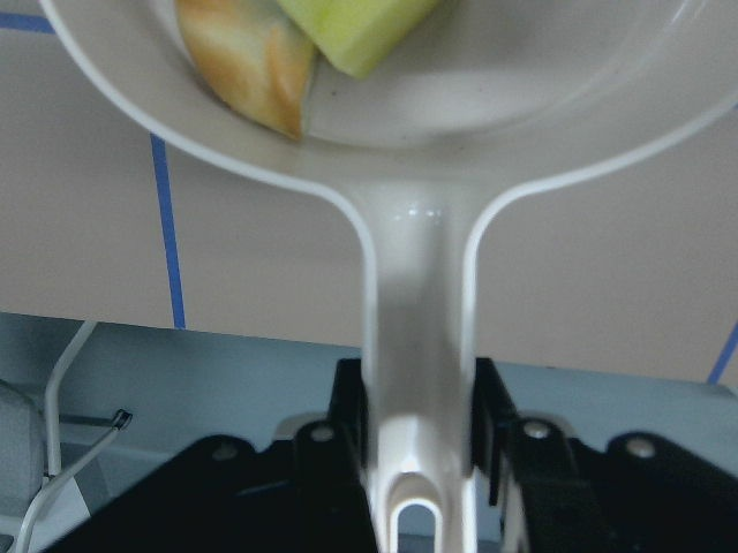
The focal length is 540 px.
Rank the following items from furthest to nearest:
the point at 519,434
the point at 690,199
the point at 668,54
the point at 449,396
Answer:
the point at 690,199
the point at 668,54
the point at 449,396
the point at 519,434

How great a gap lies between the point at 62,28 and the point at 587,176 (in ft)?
0.49

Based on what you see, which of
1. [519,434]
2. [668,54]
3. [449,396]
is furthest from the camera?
[668,54]

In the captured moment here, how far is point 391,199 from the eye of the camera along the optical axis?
15.3 centimetres

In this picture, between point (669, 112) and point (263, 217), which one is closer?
point (669, 112)

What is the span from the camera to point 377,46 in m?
0.18

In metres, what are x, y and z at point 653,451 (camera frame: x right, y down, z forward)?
(0.053, 0.034, 0.103)

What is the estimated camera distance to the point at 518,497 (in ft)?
0.31

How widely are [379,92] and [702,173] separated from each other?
27.2 cm

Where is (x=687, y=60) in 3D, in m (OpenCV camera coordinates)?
(0.098, -0.067, 0.169)

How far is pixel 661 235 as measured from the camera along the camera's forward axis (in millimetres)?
388

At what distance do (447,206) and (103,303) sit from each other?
39.8cm

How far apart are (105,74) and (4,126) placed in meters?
0.30

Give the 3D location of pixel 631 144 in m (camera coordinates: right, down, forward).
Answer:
(0.069, -0.036, 0.148)

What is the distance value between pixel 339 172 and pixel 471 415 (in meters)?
0.08

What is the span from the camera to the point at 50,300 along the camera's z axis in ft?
1.50

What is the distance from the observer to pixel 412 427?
0.503 ft

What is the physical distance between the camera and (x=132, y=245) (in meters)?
0.43

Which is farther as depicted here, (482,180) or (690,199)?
(690,199)

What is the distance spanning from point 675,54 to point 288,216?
282 mm

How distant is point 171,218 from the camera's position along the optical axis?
0.41 meters

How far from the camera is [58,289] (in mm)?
452

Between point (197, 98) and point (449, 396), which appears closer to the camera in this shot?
point (449, 396)
